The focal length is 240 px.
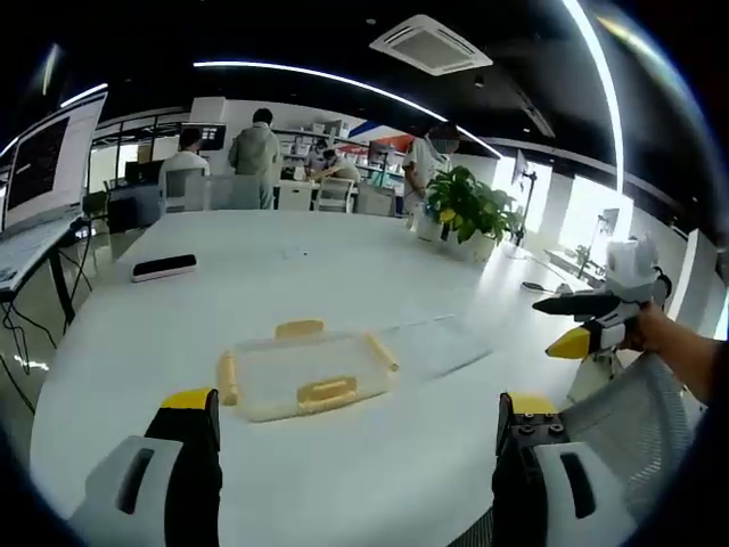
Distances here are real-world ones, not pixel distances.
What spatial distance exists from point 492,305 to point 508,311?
0.044 meters

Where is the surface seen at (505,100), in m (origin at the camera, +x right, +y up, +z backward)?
(2.559, 3.214, -2.785)

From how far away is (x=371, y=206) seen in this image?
127.92 inches

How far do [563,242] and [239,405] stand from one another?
586.1cm

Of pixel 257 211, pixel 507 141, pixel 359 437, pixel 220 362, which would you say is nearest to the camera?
pixel 359 437

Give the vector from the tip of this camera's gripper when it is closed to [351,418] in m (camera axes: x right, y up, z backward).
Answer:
(-0.007, -0.083, -0.084)

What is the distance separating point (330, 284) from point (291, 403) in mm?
279

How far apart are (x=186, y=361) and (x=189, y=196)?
52.22 inches

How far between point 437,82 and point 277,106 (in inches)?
139.65

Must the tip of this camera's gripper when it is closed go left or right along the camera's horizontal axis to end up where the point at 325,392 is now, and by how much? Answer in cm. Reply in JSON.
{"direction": "left", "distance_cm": 3.1}

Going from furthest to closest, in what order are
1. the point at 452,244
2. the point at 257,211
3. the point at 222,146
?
1. the point at 222,146
2. the point at 257,211
3. the point at 452,244

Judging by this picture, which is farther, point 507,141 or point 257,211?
point 507,141

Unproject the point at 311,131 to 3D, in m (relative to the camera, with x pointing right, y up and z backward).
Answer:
(-1.162, 3.490, -4.752)

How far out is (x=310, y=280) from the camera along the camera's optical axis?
0.458 meters

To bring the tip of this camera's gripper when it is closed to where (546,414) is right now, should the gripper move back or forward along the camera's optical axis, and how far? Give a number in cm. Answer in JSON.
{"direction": "back", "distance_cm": 5.4}

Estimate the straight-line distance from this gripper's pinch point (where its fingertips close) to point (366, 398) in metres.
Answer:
0.133

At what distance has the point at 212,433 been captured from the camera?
65 millimetres

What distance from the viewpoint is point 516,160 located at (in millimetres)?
1619

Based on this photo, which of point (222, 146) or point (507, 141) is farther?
point (507, 141)

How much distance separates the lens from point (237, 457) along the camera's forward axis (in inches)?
5.54

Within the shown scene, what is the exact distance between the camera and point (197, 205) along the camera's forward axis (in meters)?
1.137

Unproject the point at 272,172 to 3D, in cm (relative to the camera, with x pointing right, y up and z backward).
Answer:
(-106.4, 130.6, -254.8)

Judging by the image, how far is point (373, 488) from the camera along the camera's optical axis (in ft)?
0.466

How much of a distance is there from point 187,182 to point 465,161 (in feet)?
22.173

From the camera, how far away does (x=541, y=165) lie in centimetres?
397.4

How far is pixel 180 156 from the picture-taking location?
1.704m

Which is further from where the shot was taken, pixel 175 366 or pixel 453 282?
pixel 453 282
